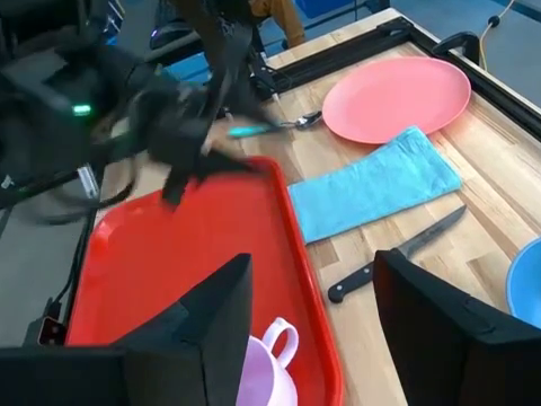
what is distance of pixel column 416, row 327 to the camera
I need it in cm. 7.7 centimeters
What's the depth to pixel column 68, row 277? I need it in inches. 24.3 inches
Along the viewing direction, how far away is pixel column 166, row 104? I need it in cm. 29.3 centimeters
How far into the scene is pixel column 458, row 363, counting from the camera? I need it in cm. 6.2 centimeters
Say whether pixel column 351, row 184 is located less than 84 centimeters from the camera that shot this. yep
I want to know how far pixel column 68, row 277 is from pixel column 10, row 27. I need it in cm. 45.6 centimeters
